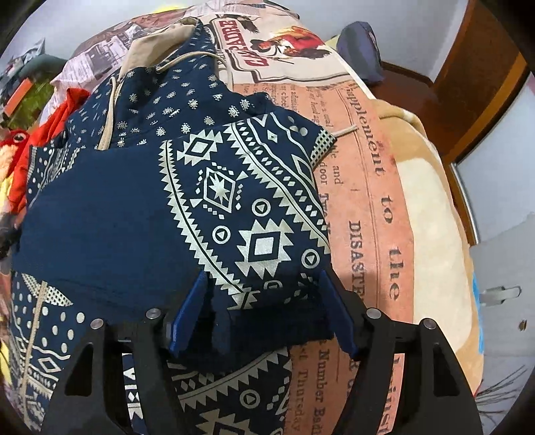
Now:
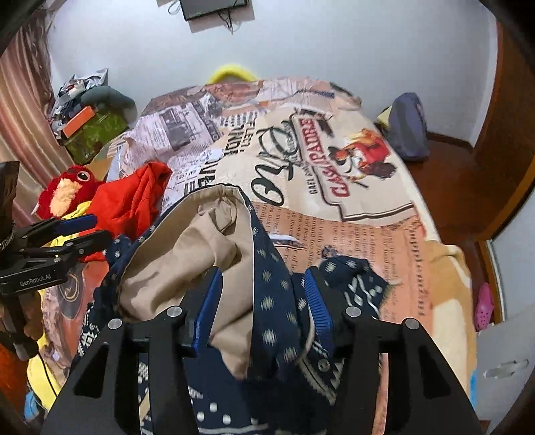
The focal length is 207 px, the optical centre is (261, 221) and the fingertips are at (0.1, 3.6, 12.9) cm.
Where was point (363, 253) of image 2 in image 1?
[282, 104]
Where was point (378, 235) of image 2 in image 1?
[302, 90]
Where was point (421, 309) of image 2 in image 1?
[377, 163]
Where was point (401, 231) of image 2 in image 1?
[334, 90]
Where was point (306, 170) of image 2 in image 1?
[221, 55]
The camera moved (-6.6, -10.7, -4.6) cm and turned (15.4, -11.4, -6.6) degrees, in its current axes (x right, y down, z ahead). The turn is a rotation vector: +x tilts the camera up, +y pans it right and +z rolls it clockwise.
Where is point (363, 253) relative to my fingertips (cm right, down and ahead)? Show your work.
Same point in image 1: (282, 104)
Lens distortion: too large to triangulate
Depth by eye ≈ 25.7 cm
Right of the camera ≈ 14.0 cm
Down from the camera ≈ 4.4 cm
From the fingertips = (right, down, depth) - fingertips = (14.0, 4.4, 25.7) - (0.1, 3.6, 12.9) = (13.9, 0.8, 12.8) cm
Between the fingers? no
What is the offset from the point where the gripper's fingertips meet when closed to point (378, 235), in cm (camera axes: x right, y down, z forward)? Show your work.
Same point in image 1: (302, 90)
Lens distortion: too large to triangulate
Depth by eye ≈ 26.8 cm
Right of the camera ≈ 17.1 cm
Down from the camera ≈ 2.1 cm
From the fingertips = (right, down, depth) - fingertips = (17.1, 2.1, 26.8) - (0.1, 3.6, 12.9) = (17.0, -1.5, 13.9) cm
Between the fingers? no
